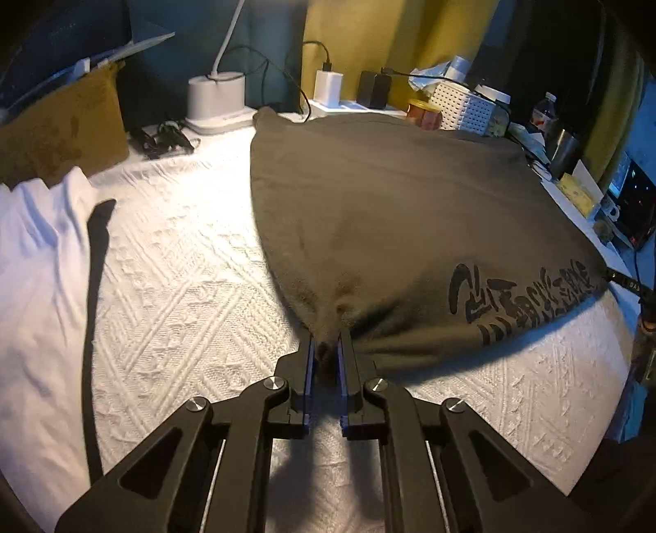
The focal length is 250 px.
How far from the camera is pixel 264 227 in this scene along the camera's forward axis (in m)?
0.161

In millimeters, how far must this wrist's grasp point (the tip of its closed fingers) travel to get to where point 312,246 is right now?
54

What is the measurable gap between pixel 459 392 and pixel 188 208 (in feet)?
0.739

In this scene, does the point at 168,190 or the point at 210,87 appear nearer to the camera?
the point at 168,190

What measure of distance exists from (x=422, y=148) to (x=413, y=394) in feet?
0.972

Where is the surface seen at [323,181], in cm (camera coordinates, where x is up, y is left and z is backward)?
(7.3, 0.3, -20.1)

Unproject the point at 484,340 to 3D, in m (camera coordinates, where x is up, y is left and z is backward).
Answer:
(-0.044, -0.096, -0.127)

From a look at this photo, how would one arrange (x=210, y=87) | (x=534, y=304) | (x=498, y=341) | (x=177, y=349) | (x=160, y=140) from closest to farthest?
1. (x=177, y=349)
2. (x=498, y=341)
3. (x=534, y=304)
4. (x=160, y=140)
5. (x=210, y=87)

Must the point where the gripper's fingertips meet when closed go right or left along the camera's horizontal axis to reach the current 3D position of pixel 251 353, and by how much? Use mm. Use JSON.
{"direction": "left", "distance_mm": 38}

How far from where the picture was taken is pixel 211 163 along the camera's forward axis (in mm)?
216

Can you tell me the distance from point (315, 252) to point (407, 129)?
0.283 metres

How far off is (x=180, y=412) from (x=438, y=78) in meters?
0.514

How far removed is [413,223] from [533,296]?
127 mm

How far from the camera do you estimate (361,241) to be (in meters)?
0.159

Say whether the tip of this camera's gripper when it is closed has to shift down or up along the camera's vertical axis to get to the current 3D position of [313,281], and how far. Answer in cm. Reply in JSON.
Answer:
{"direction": "up", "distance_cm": 2.8}

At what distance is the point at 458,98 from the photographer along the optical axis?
0.296 metres

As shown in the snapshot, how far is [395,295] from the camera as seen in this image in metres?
0.132

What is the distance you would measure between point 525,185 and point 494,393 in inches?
14.73

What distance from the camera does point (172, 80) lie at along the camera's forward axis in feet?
0.757

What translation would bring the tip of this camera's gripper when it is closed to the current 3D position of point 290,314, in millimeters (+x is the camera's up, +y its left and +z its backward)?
(10, 20, -3)

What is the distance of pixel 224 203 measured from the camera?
181 mm

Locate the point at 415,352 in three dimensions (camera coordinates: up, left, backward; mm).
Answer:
(-44, -46, -121)

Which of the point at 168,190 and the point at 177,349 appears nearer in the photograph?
the point at 177,349

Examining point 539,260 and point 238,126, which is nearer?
point 539,260

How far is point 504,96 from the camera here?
0.296 meters

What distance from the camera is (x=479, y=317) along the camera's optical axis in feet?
0.456

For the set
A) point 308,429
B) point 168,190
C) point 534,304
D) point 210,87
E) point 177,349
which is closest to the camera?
point 308,429
